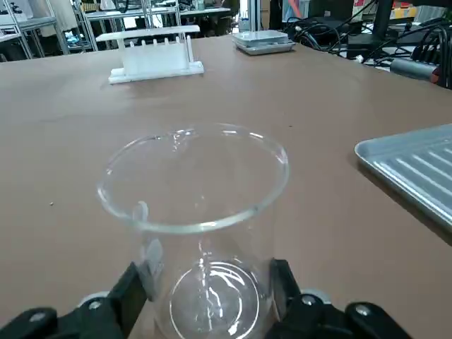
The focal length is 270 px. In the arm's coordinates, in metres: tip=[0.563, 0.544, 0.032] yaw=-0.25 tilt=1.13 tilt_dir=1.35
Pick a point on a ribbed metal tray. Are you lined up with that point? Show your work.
Ribbed metal tray: at (413, 160)
Spot straight below the gripper: (215, 287)
Gap right in the image ≈ 0.198 m
Gap up in the image ≈ 0.138 m
Image right, in the arm's axes = (cos(yaw), sin(yaw)) = (cos(-0.25), sin(-0.25)) = (0.969, -0.247)
Image up, in the arm's axes = (-sin(yaw), cos(yaw)) = (0.247, 0.969)
Move = gap right × image right + gap up × image up = 0.198 × (0.969, -0.247) + 0.138 × (0.247, 0.969) = (0.226, 0.085) m
New position = tip + move = (0.563, 0.544) + (0.226, 0.085) = (0.789, 0.629) m
Distance to move = √(0.226² + 0.085²) = 0.241 m
Lined up (within 0.02 m)? 0.241 ≥ 0.02, so no
